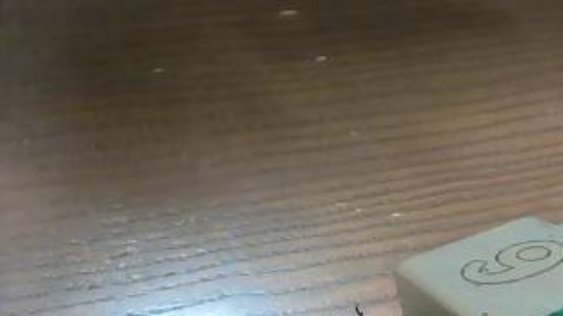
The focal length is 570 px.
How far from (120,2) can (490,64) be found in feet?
0.405

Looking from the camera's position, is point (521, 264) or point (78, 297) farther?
point (78, 297)

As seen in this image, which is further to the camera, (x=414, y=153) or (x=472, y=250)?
(x=414, y=153)

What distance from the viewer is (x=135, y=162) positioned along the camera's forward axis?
7.03 inches

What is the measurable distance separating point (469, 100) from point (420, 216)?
0.045m

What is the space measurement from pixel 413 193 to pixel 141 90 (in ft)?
0.306

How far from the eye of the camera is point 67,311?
0.582 ft

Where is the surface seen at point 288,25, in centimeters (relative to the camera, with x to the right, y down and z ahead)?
(0.3, -4.2, 18.4)

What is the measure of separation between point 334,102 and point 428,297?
113mm

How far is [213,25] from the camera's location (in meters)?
0.181

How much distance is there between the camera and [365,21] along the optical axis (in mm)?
188

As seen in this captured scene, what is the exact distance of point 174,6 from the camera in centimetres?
17.9

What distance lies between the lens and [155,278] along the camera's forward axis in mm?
181

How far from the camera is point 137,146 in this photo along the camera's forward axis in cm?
17.9

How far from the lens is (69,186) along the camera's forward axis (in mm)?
176

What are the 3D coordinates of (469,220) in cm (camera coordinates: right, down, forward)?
(6.7, 2.2, 19.6)

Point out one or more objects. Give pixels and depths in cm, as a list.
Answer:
- tabletop [342, 93]: 18.7 cm
